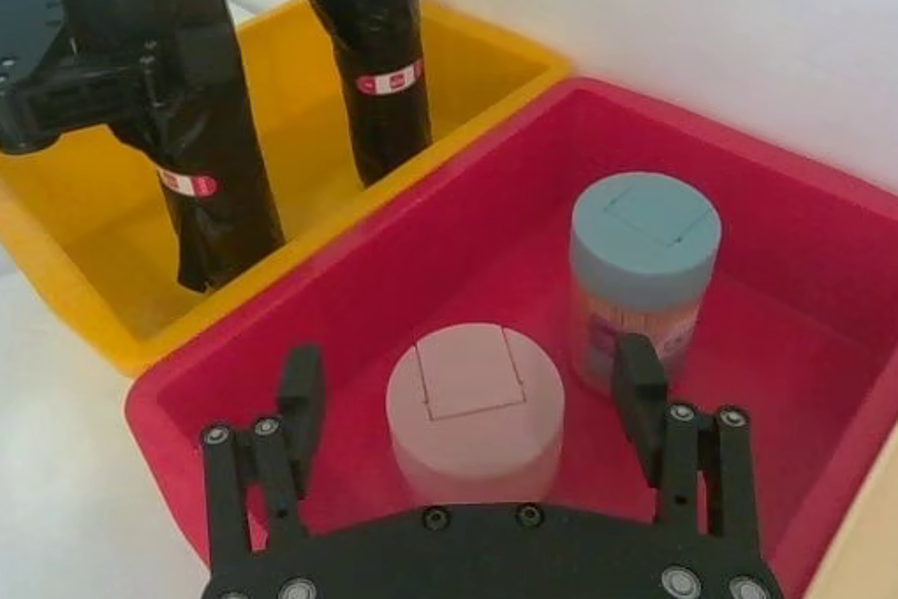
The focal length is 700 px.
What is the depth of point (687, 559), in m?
0.103
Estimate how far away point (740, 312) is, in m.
0.295
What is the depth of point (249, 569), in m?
0.105
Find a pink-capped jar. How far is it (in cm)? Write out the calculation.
Position in the image: (472, 418)
Endpoints: (386, 412), (564, 412)
Size in pixels = 564 - 386 = 178 px
Physical size: about 4.7 cm
Depth = focal length * physical size / size in pixels = 700 * 4.7 / 178 = 18.5 cm
